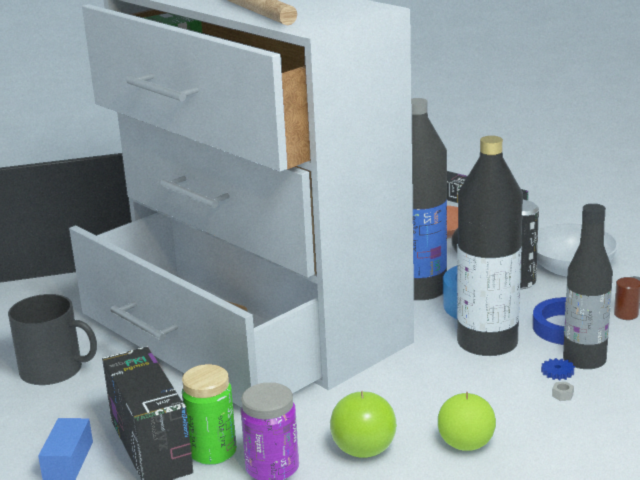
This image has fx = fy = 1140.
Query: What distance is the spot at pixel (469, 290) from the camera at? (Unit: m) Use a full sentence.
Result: Measured from the camera, the spot at pixel (469, 290) is 1.59m away.
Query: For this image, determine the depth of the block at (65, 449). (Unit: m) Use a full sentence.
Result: The picture puts the block at (65, 449) at a depth of 1.40m.
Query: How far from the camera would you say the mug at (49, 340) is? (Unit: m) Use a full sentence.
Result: Judging by eye, the mug at (49, 340) is 1.57m from the camera.
